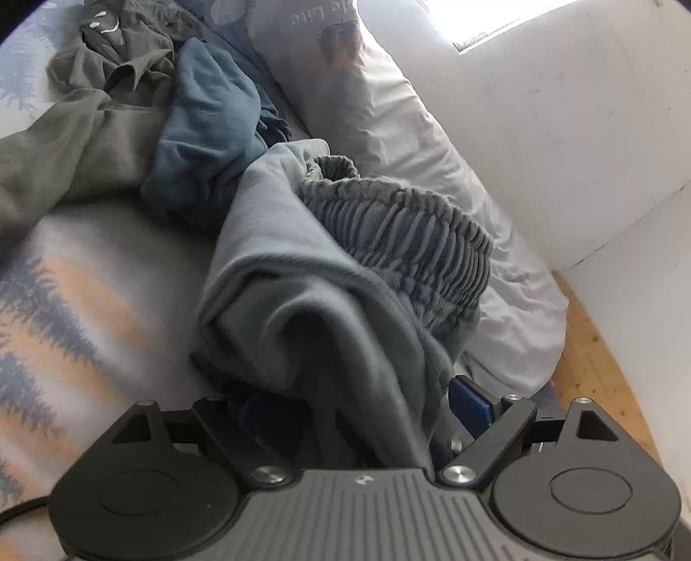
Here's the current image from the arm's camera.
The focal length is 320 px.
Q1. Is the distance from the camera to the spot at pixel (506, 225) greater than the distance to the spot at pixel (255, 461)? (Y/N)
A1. Y

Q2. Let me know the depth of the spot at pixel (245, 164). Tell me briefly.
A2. Close to 20 cm.

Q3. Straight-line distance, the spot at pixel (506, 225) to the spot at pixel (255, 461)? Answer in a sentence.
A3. The distance is about 100 cm.

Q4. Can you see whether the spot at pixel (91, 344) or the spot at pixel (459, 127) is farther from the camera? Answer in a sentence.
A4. That would be the spot at pixel (459, 127).

